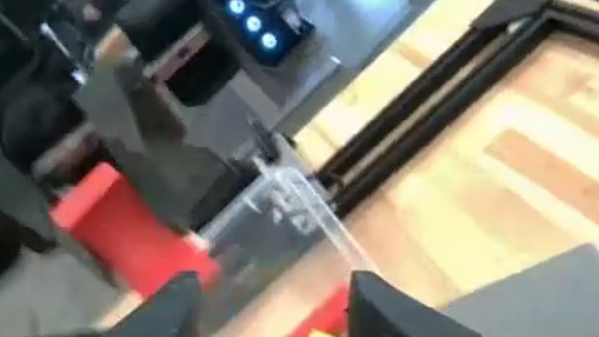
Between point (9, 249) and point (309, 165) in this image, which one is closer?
point (9, 249)

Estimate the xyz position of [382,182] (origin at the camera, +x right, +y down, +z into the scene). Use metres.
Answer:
(0.088, 0.016, 0.610)

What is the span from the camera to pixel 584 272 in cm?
42.3

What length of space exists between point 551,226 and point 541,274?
0.146 ft

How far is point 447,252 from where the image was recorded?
1.662 feet

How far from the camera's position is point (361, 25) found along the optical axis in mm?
2509

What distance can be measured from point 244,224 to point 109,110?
360 millimetres

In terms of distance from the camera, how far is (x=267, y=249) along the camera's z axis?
601mm

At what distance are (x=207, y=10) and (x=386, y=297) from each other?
19.2 cm

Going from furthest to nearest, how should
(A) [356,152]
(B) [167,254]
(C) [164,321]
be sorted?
(A) [356,152] > (B) [167,254] > (C) [164,321]

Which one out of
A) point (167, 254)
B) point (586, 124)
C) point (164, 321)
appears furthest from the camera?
point (586, 124)

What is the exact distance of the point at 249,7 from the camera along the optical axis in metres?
2.724

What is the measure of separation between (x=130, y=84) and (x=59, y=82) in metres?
0.040

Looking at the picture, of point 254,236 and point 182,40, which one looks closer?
point 182,40

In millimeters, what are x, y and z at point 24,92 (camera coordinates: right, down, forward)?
(-129, -36, 243)

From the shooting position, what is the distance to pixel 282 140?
750 millimetres

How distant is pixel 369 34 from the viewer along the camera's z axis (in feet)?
7.922

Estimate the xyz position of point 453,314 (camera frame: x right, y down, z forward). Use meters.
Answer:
(0.126, 0.122, 0.463)

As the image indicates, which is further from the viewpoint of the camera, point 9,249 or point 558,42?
point 558,42

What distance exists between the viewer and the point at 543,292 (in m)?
0.431

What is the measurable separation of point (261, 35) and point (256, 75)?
196 mm

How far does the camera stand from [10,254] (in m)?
0.251

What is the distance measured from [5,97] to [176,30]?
85 millimetres
